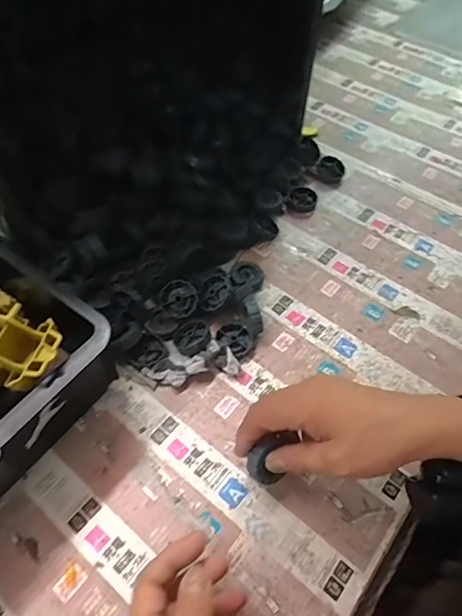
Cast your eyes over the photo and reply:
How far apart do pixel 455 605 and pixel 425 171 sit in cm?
51.1

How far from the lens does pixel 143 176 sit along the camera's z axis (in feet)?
1.800

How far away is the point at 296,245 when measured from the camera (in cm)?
56.6

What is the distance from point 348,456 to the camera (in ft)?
1.063

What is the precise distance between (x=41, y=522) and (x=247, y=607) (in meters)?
0.179

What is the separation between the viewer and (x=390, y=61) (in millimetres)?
781

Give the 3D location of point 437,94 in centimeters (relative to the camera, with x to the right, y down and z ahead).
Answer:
(31.9, -33.0, 70.6)

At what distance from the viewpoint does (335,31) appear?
2.765ft

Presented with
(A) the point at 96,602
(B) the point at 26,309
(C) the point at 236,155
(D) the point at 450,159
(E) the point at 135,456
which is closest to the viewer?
(A) the point at 96,602

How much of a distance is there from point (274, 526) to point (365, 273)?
29.9cm

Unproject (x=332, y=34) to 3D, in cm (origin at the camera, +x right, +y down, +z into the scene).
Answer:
(18.7, -50.3, 84.0)

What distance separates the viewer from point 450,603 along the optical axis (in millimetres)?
380

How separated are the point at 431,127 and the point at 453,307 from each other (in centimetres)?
31.6

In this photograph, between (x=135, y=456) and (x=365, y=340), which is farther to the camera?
(x=365, y=340)

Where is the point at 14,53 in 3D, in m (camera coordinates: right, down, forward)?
(-0.228, -0.268, 0.482)

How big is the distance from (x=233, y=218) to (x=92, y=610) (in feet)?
1.327

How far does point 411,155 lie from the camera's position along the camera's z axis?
652 mm

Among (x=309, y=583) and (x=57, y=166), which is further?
(x=57, y=166)

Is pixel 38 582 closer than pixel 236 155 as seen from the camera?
Yes

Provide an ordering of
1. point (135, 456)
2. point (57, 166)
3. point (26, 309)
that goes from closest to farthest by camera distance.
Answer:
1. point (135, 456)
2. point (26, 309)
3. point (57, 166)

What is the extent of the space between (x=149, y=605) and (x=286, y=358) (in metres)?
0.254

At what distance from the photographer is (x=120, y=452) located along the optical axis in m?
0.415

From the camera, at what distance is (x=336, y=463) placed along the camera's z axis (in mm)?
327
